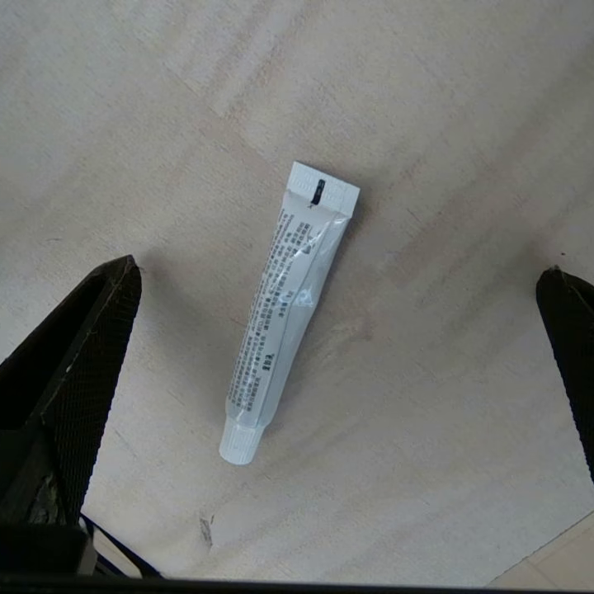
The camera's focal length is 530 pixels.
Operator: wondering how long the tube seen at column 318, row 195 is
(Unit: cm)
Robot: 7.4 centimeters
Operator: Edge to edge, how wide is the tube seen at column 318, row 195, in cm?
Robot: 1.4 centimeters
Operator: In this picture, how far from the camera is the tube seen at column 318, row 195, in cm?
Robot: 11.6 centimeters
